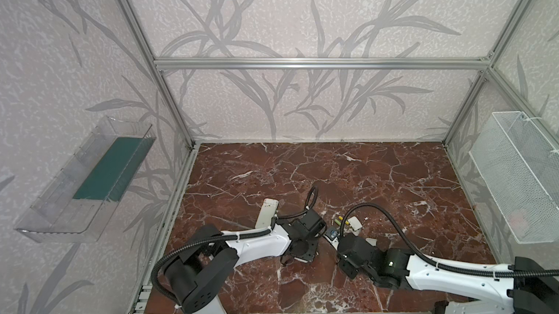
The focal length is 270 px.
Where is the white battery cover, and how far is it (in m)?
(354, 222), 0.985 m
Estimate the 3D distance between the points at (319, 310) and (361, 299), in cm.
13.2
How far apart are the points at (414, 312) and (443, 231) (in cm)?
31.2
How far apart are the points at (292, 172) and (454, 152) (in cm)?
75.8
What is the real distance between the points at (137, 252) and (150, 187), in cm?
22.9
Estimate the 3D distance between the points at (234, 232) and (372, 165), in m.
0.78
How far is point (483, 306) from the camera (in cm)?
56.0
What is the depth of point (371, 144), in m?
1.25
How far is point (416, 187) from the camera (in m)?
1.09
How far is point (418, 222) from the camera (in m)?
0.99
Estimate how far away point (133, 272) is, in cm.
89.5
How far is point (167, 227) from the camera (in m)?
0.99
